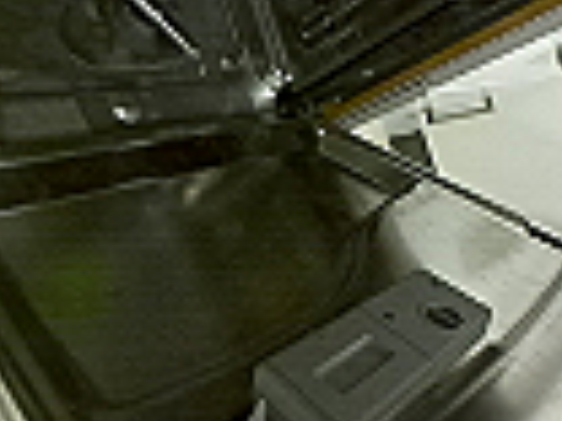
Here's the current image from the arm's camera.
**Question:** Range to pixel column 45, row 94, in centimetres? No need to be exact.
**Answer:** roughly 67cm

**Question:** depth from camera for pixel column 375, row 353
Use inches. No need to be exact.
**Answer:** roughly 14in

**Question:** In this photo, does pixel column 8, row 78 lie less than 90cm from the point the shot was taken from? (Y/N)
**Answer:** Y

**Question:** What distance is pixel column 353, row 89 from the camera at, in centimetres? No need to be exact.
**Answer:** roughly 78cm

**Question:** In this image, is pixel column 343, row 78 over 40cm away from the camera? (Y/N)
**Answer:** Y

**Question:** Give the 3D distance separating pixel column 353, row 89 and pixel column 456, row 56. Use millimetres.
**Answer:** roughly 189mm

